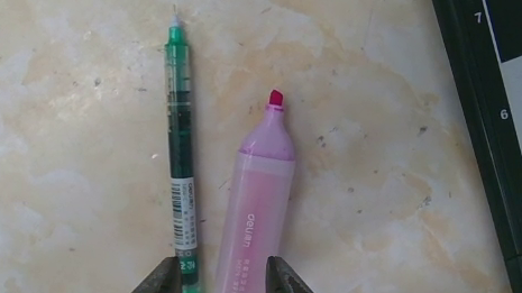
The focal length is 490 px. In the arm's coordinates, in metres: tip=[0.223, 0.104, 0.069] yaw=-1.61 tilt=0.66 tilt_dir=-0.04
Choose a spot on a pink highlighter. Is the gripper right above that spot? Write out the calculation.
Pink highlighter: at (262, 181)
Spot straight below the gripper: (225, 224)
Gap right in the image: about 0.014 m
Gap up in the image: about 0.018 m
Image right, in the arm's axes = (cos(yaw), sin(yaw)) = (cos(-1.61), sin(-1.61)) = (-0.039, -0.999)
Image up, in the arm's axes = (-sin(yaw), cos(yaw)) = (0.999, -0.039)
Move = gap right * image right + gap up * image up = 0.014 * (-0.039, -0.999) + 0.018 * (0.999, -0.039) = (0.017, -0.015) m
New position = tip + move = (0.223, 0.104) + (0.017, -0.015) = (0.240, 0.089) m
Distance to move = sqrt(0.017^2 + (-0.015)^2) = 0.023 m
Lined up (within 0.02 m)? 0.023 >= 0.02, so no
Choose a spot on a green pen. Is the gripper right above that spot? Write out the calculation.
Green pen: at (175, 49)
Spot straight below the gripper: (225, 224)
Gap right in the image: about -0.019 m
Gap up in the image: about 0.067 m
Image right, in the arm's axes = (cos(yaw), sin(yaw)) = (cos(-1.61), sin(-1.61)) = (-0.039, -0.999)
Image up, in the arm's axes = (-sin(yaw), cos(yaw)) = (0.999, -0.039)
Move = gap right * image right + gap up * image up = -0.019 * (-0.039, -0.999) + 0.067 * (0.999, -0.039) = (0.068, 0.016) m
New position = tip + move = (0.223, 0.104) + (0.068, 0.016) = (0.291, 0.120) m
Distance to move = sqrt(0.068^2 + 0.016^2) = 0.070 m
Lined up (within 0.02 m)? 0.070 >= 0.02, so no
